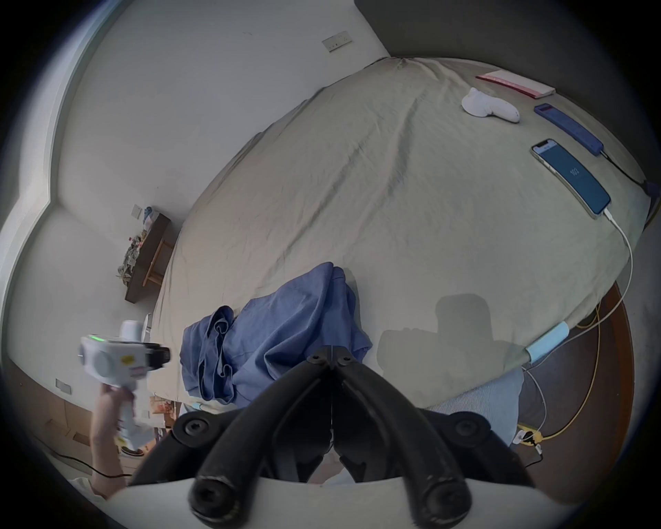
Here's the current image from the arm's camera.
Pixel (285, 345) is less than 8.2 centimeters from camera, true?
No
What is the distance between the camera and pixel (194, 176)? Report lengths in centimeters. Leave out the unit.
126.3
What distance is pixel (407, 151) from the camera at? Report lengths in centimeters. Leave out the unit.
28.6
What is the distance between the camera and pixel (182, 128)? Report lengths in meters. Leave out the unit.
0.916
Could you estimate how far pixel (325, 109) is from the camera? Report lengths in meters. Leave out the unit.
0.636
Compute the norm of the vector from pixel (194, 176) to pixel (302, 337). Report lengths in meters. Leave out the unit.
1.741
